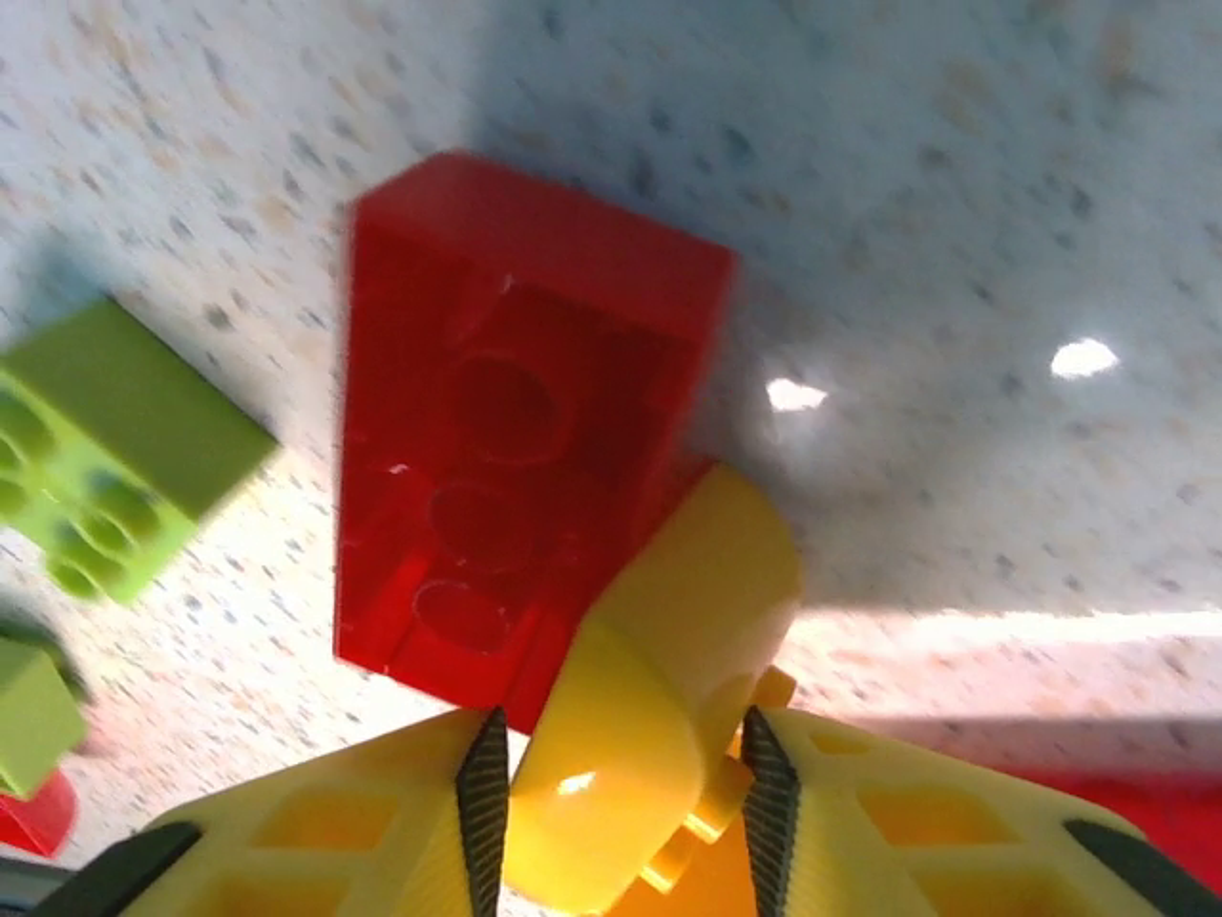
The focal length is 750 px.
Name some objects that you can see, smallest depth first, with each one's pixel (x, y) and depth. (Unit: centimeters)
1. red toy block: [527, 358]; 6.6 cm
2. green toy block: [115, 449]; 9.4 cm
3. red toy block: [1180, 816]; 10.1 cm
4. green toy block: [41, 721]; 16.8 cm
5. red toy block: [41, 824]; 18.4 cm

